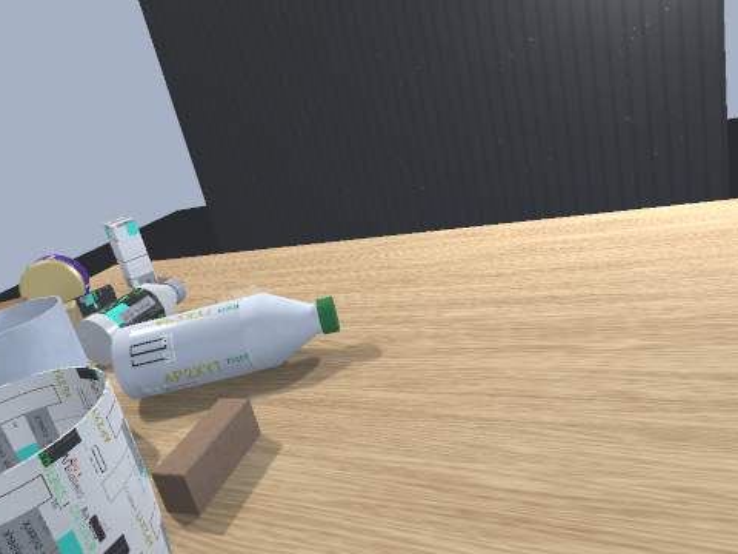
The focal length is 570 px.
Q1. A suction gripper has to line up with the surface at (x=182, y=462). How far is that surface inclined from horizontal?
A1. 1 degree.

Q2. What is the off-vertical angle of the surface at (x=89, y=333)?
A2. 0 degrees.

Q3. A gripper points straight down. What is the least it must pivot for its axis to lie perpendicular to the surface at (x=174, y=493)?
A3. 90 degrees.

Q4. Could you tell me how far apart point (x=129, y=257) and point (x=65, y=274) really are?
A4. 8.8 centimeters.

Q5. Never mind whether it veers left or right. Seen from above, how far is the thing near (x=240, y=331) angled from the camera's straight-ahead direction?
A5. 90 degrees.

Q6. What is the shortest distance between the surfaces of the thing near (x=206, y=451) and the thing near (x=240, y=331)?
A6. 6.4 centimeters.

